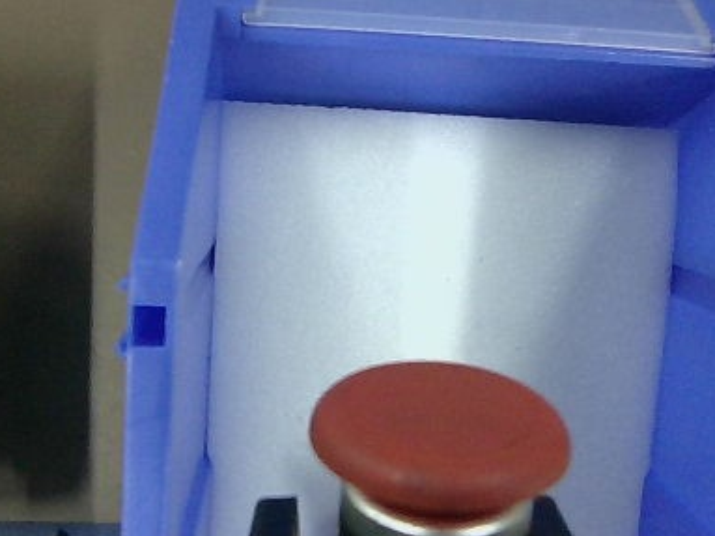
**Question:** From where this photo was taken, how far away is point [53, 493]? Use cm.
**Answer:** 36.0 cm

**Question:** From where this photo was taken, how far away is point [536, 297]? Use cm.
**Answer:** 33.2 cm

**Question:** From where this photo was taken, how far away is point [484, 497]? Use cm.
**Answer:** 12.9 cm

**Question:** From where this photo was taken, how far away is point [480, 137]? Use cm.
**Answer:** 32.1 cm

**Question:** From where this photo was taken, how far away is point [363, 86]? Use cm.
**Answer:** 30.2 cm

